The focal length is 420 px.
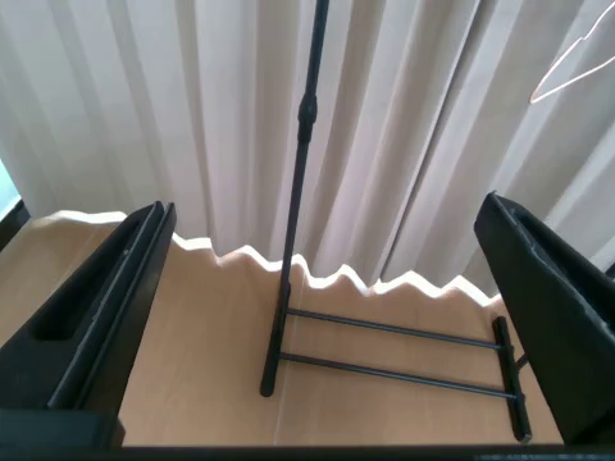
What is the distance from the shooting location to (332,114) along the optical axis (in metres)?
1.090

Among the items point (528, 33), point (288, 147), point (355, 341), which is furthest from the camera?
point (355, 341)

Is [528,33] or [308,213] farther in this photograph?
[308,213]

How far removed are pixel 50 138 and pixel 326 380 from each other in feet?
3.868

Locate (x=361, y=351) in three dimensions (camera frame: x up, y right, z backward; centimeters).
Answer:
(-39.9, 17.6, -138.1)

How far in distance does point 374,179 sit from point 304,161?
0.449 meters

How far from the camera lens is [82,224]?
1632mm

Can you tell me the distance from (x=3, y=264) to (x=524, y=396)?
6.028 feet

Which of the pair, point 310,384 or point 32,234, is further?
point 32,234

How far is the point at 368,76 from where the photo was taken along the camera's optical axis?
0.987 metres

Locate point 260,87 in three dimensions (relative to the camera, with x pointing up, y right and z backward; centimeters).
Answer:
(37.1, -12.3, -107.6)

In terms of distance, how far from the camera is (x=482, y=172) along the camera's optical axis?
3.821 ft

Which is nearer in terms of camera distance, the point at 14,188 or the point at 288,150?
the point at 288,150

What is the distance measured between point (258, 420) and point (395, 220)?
711mm

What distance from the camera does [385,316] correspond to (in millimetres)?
1484

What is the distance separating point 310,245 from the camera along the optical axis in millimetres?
1457

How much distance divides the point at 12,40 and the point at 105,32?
305 mm

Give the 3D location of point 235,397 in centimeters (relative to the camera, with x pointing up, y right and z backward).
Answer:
(-49.8, -21.8, -123.2)

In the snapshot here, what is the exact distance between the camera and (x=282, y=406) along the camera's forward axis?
1.230m

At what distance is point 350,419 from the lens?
1226 millimetres

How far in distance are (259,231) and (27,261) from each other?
862mm

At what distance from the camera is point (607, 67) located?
93.3cm

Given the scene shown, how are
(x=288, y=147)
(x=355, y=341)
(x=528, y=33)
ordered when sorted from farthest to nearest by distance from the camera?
1. (x=355, y=341)
2. (x=288, y=147)
3. (x=528, y=33)
